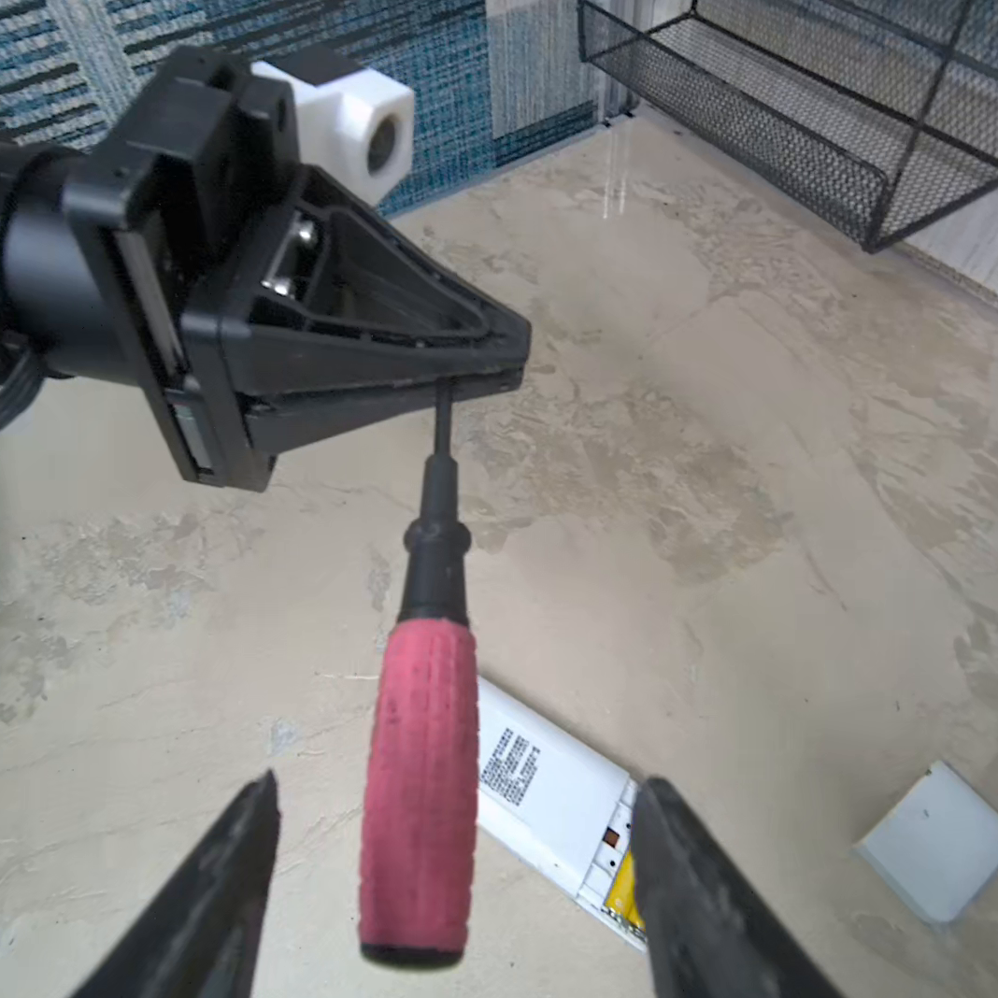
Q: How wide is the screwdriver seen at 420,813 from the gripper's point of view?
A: It measures about 0.018 m.
